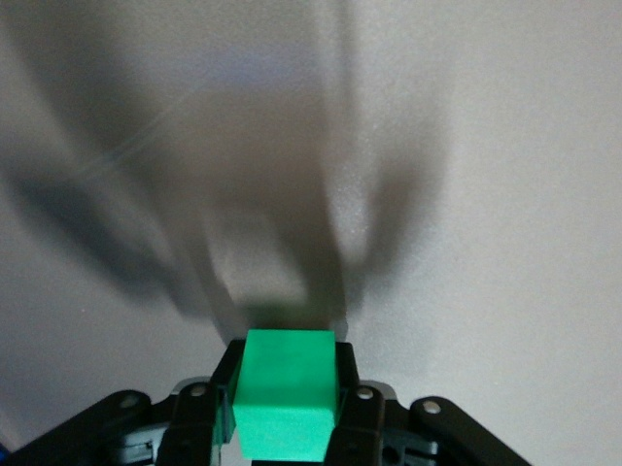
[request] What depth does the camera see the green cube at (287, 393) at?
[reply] Around 5.0 inches.
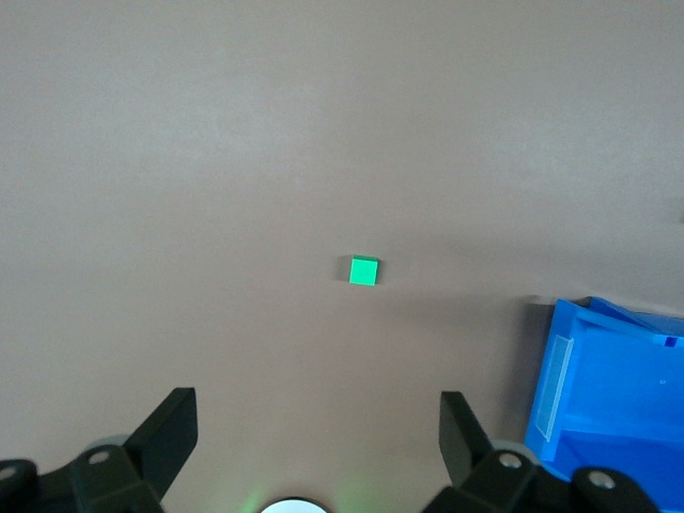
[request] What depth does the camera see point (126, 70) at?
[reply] Around 21.6 inches.
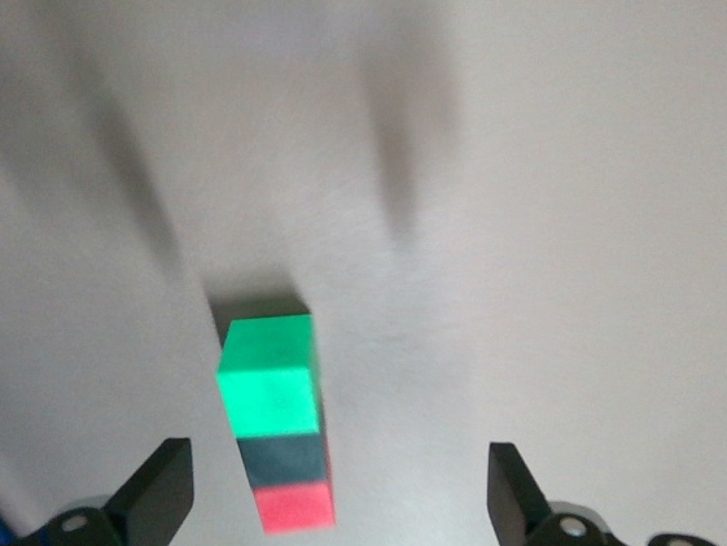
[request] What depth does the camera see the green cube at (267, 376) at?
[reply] Around 6.9 inches.
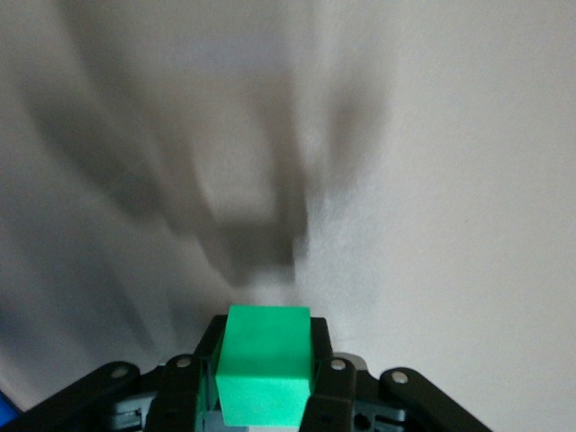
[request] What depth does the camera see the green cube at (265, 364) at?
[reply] Around 5.0 inches.
